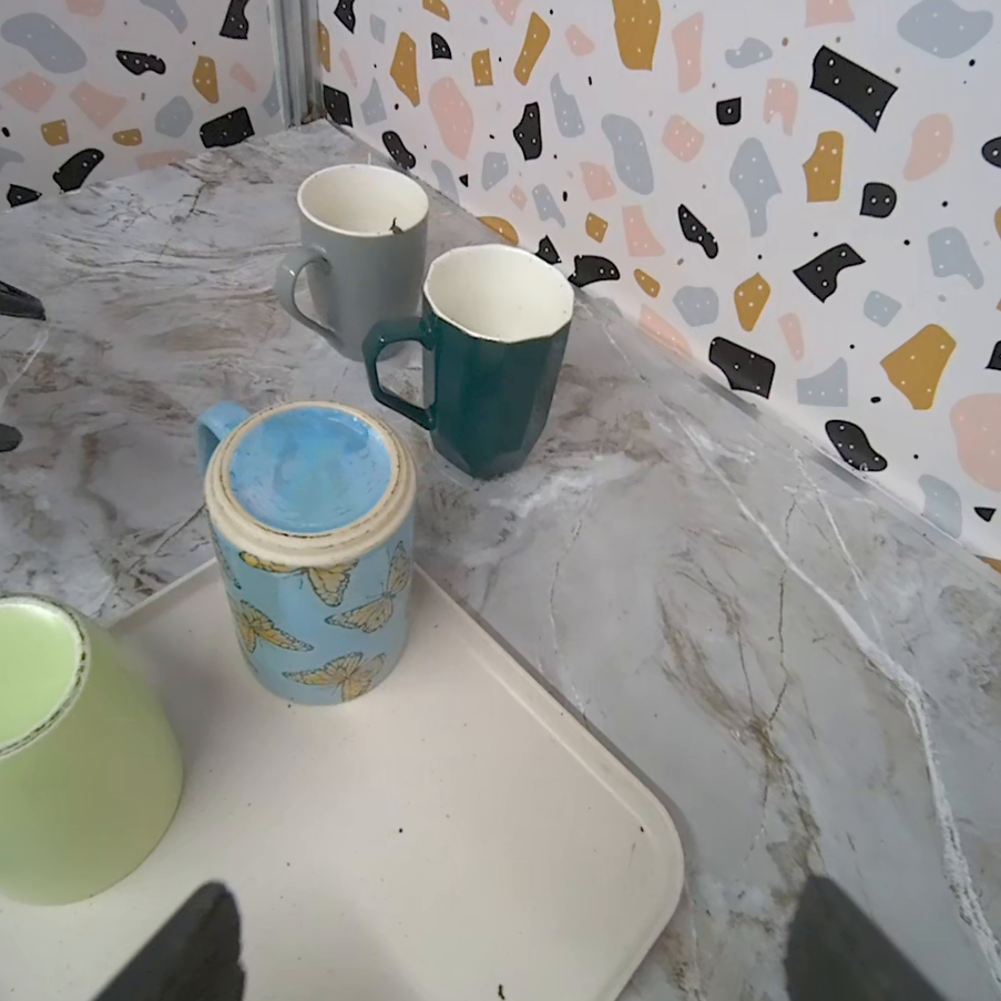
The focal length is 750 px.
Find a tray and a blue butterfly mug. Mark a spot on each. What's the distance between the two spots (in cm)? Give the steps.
Tray: at (448, 856), depth ≈ 32.6 cm
Blue butterfly mug: at (307, 473), depth ≈ 30.2 cm
Difference across the image ≈ 16.5 cm
Depth difference = 32.6 − 30.2 = 2.4 cm
Straight-line distance = √(difference across the image² + depth difference²) = √(16.5² + 2.4²) = 16.7 cm
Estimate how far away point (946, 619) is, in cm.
45.3
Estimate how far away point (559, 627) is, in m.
0.41
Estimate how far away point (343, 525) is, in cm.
28.8
